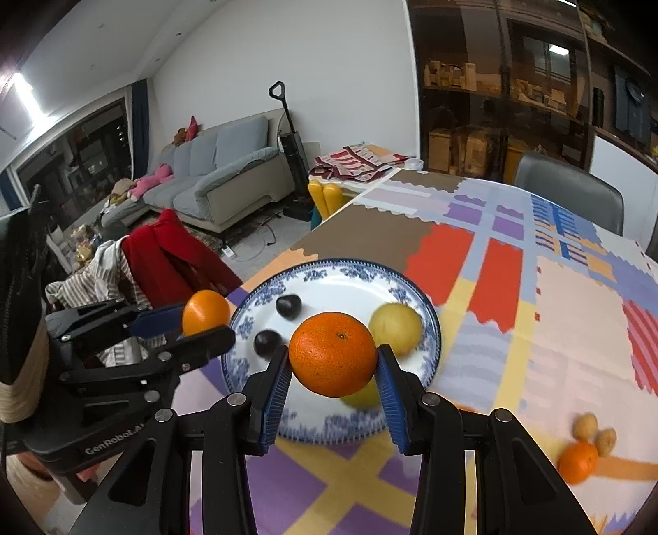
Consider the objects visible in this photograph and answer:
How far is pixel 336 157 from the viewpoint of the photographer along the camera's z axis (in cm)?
139.1

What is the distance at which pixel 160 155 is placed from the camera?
2987mm

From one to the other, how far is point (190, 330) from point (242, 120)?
8.223ft

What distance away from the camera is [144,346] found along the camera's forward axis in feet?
1.251

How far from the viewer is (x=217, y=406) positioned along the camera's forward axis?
70 millimetres

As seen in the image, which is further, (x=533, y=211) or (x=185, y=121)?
(x=185, y=121)

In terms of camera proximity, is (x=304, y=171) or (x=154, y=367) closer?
(x=154, y=367)

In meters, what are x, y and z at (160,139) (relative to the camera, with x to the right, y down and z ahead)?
(-3.016, -2.519, 3.112)

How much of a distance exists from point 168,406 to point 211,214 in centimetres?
179.5

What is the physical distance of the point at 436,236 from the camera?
1.188 ft

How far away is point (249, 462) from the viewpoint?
165mm

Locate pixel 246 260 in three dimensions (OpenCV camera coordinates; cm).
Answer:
(-59.4, -16.0, 167.4)

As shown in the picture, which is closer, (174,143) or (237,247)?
(237,247)

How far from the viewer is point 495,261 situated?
303 mm

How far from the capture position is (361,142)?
156.3cm

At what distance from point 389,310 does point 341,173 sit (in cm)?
118.4

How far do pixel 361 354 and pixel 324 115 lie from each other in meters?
1.924

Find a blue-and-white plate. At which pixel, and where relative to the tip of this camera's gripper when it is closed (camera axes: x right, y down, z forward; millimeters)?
(353, 271), offset (23, -52, 177)
